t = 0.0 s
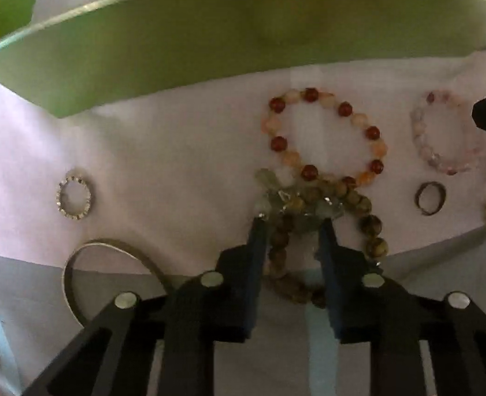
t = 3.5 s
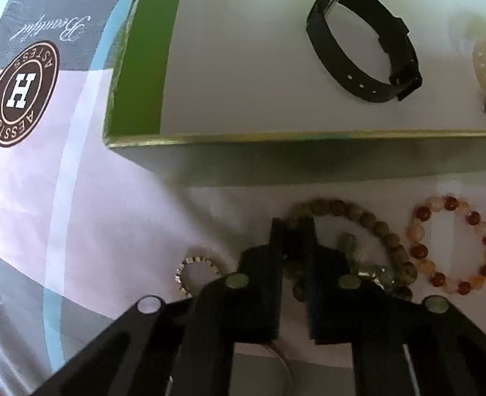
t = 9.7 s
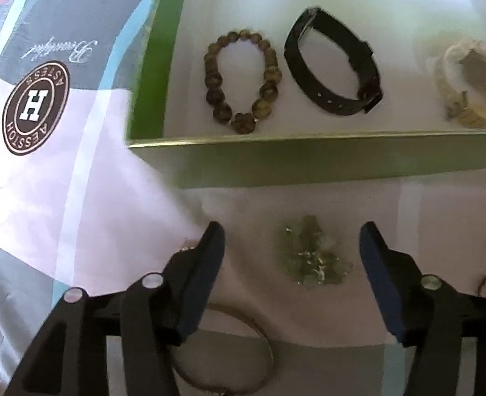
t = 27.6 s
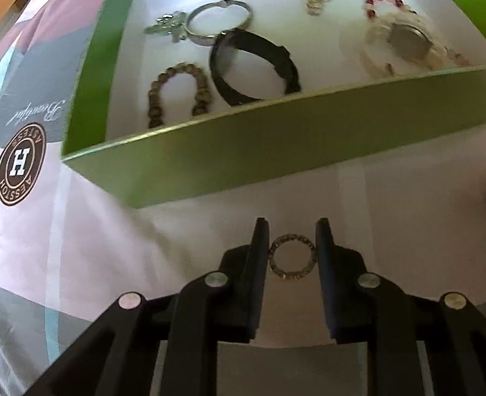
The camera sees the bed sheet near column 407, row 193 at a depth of 148 millimeters.
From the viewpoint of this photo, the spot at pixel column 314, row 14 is 203 millimeters away.
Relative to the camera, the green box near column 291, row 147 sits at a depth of 131 millimeters.
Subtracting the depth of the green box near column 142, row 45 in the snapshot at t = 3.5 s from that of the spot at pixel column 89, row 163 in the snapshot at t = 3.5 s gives 65 millimeters.
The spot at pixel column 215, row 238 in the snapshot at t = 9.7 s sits 108 millimeters from the camera.
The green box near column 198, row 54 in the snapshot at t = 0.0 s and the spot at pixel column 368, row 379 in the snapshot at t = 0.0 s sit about 194 millimeters from each other.
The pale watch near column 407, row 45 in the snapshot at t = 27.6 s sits 159 millimeters from the camera.
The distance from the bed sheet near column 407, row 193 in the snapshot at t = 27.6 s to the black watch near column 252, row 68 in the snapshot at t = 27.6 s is 137 millimeters.
